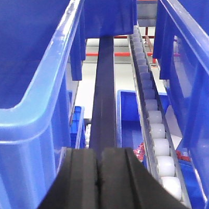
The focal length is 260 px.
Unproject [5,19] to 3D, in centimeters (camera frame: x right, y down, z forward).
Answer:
(-21.7, -18.7, 55.7)

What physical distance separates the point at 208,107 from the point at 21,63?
1.499 ft

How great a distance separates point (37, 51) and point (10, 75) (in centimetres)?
8.8

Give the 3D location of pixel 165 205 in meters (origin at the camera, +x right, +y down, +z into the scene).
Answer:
(0.017, 0.029, 0.075)

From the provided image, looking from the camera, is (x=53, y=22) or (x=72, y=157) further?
(x=53, y=22)

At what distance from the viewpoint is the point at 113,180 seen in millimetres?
93

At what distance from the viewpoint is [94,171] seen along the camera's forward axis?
0.316 feet

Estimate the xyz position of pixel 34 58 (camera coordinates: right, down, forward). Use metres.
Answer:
(-0.164, -0.108, 0.604)

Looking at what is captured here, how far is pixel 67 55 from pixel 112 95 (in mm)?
200

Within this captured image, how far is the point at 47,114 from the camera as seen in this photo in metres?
0.16

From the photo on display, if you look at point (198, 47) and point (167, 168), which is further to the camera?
point (167, 168)

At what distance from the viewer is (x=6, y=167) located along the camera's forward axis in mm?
178

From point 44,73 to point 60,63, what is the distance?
2.3 cm

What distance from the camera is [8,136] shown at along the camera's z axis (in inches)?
5.76

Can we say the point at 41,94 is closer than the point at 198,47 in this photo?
Yes

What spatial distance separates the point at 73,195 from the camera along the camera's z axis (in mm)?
83

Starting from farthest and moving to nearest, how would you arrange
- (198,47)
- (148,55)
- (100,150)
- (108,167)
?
1. (148,55)
2. (100,150)
3. (198,47)
4. (108,167)

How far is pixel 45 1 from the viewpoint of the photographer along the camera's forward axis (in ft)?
1.75

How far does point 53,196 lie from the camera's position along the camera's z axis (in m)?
0.08

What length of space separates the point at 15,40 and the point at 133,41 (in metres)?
0.30

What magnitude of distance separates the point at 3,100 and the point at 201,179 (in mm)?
356

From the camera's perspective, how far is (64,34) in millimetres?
279

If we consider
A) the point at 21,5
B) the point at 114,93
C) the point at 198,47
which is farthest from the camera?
the point at 21,5
